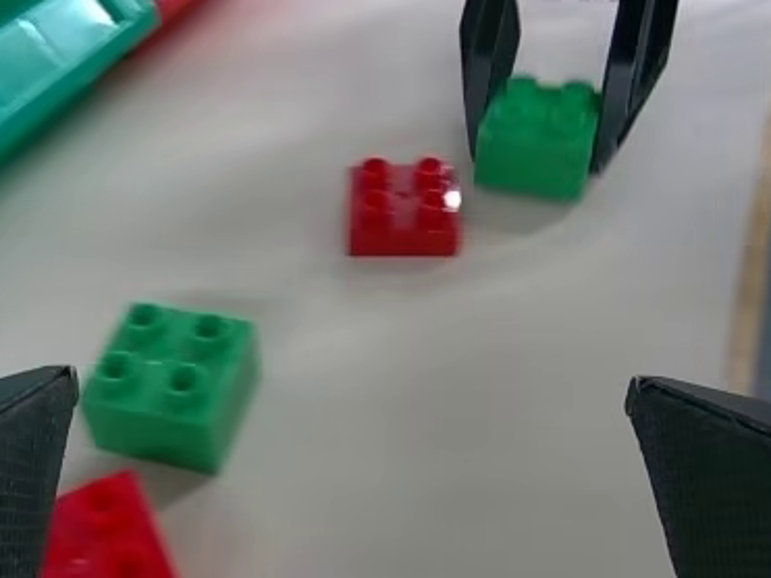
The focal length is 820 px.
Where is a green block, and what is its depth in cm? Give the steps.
Position in the image: (173, 385)
Edges: (97, 368), (247, 401)
Size in the image = √((247 - 97)² + (401 - 368)²) = 154 px
Physical size ≈ 3.6 cm
Depth = focal length × physical size / size in the image = 820 × 3.6 / 154 = 19.2 cm
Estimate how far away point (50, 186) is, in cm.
26.9
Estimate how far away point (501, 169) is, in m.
0.244
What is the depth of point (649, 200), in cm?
23.8
